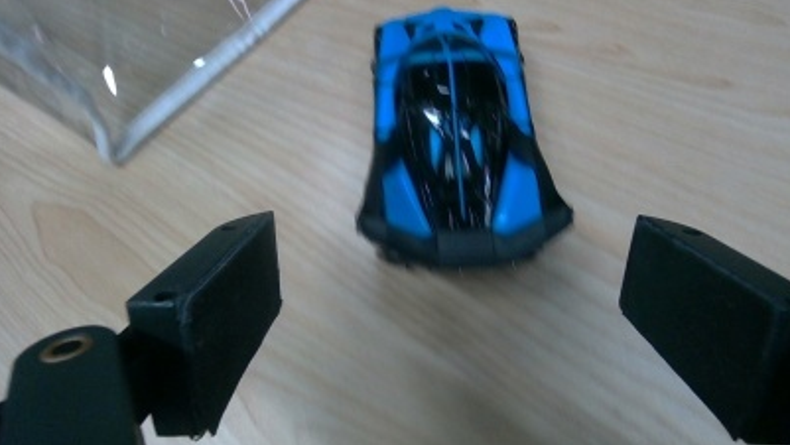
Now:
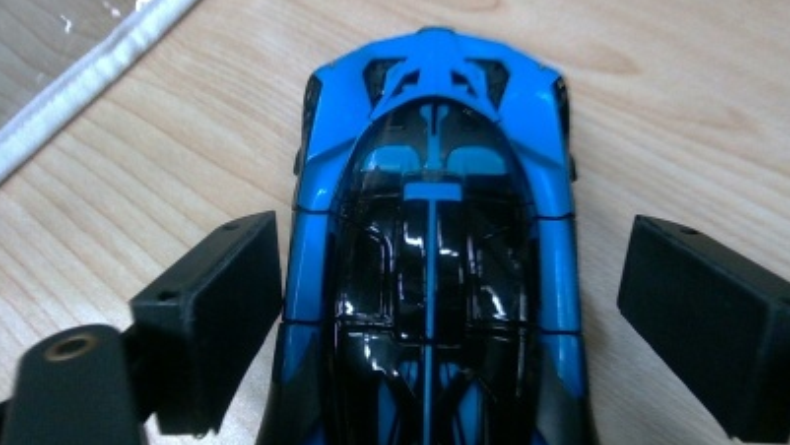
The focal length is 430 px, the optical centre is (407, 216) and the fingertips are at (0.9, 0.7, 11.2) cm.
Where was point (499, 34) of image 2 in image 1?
[477, 10]
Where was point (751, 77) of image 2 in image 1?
[626, 29]
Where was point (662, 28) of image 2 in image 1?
[573, 8]
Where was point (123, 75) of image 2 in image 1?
[250, 51]
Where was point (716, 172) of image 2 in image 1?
[610, 74]
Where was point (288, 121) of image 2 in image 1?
[354, 66]
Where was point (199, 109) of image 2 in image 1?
[300, 65]
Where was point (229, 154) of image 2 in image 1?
[321, 85]
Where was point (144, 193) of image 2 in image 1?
[271, 107]
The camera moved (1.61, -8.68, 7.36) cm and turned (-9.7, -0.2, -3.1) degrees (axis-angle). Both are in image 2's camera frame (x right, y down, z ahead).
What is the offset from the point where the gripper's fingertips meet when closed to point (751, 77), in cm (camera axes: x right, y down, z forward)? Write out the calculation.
Same point in image 1: (626, 29)
Lens distortion: small
With the camera's turn undone = (626, 29) rotated by (9.7, 0.2, 3.1) degrees = (661, -52)
Shift in y = -52 - 77 = -129 px
Pixels from centre = -52 - 216 = -268 px
Depth = (focal length * move down - pixels from centre * move ahead) / shift = (430 * (-8.68) - (-268) * 7.36) / (-129) = (-3732.4 - (-1972.48)) / (-129) = -1759.92 / (-129) = 13.6 cm
Right of the camera = (x - centre x) * depth / focal length = (751 - 407) * 13.6 / 430 = 10.9 cm
Down from the camera = (y - centre y) * depth / focal length = (77 - 216) * 13.6 / 430 = -4.4 cm
From the fingertips = (right, down, depth) - fingertips = (10.9, -4.4, 13.6) - (0.9, 0.7, 11.2) = (10.0, -5.1, 2.4) cm
Between the fingers? no
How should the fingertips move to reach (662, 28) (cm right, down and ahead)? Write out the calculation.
Same point in image 1: (573, 8)
Lens distortion: small
With the camera's turn undone = (573, 8) rotated by (9.7, 0.2, 3.1) degrees = (606, -80)
Shift in y = -80 - 28 = -108 px
Pixels from centre = -80 - 216 = -296 px
Depth = (focal length * move down - pixels from centre * move ahead) / shift = (430 * (-8.68) - (-296) * 7.36) / (-108) = (-3732.4 - (-2178.56)) / (-108) = -1553.84 / (-108) = 14.4 cm
Right of the camera ~ 8.7 cm
Down from the camera ~ -6.4 cm
From the fingertips = (right, down, depth) - fingertips = (8.7, -6.4, 14.4) - (0.9, 0.7, 11.2) = (7.8, -7.1, 3.2) cm
Between the fingers? no
